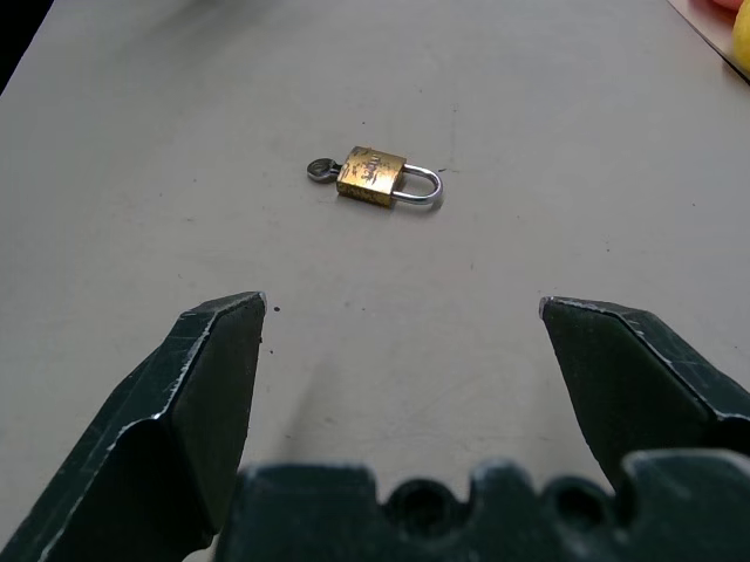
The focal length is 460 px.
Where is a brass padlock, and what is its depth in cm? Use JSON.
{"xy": [370, 175], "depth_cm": 18.9}
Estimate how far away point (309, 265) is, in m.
0.172
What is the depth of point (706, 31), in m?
0.258
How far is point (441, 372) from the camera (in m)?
0.145
